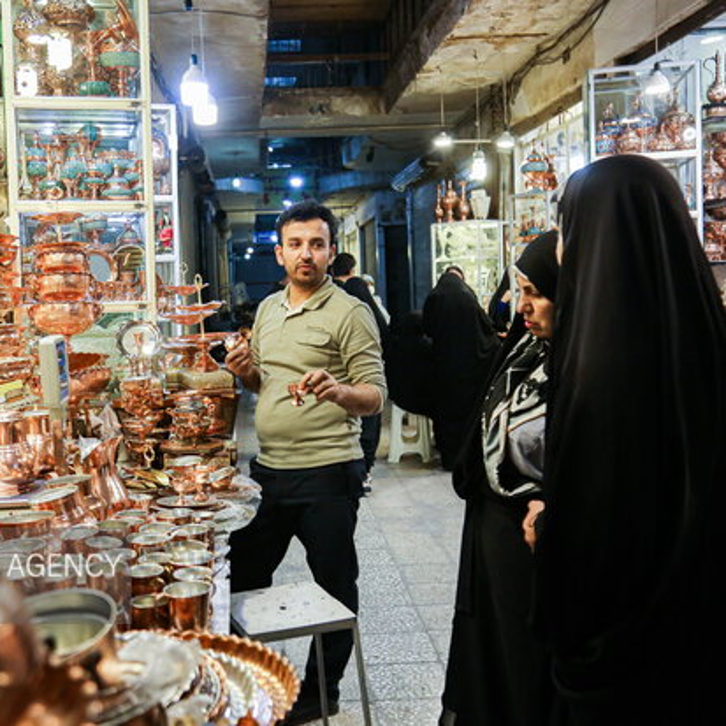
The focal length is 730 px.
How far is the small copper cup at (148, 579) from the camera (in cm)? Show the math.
Opposite edges: (130, 579), (165, 579)
Physical size ≈ 6.7 cm
Apparent size = 165 - 130 = 35 px
Distance from the camera = focal length × physical size / apparent size = 730 × 6.7 / 35 = 139.7 cm
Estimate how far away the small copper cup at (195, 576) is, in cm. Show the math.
Opposite edges: (173, 571), (213, 579)
Physical size ≈ 8.1 cm
Apparent size = √((213 - 173)² + (579 - 571)²) = 41 px
Distance from the camera = focal length × physical size / apparent size = 730 × 8.1 / 41 = 144.2 cm
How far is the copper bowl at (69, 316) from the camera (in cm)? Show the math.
Opposite edges: (28, 314), (101, 312)
Physical size ≈ 22.1 cm
Apparent size = √((101 - 28)² + (314 - 312)²) = 73 px
Distance from the camera = focal length × physical size / apparent size = 730 × 22.1 / 73 = 221.0 cm
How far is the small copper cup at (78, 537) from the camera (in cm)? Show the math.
Opposite edges: (60, 534), (97, 534)
Physical size ≈ 6.4 cm
Apparent size = 97 - 60 = 37 px
Distance from the camera = focal length × physical size / apparent size = 730 × 6.4 / 37 = 126.3 cm
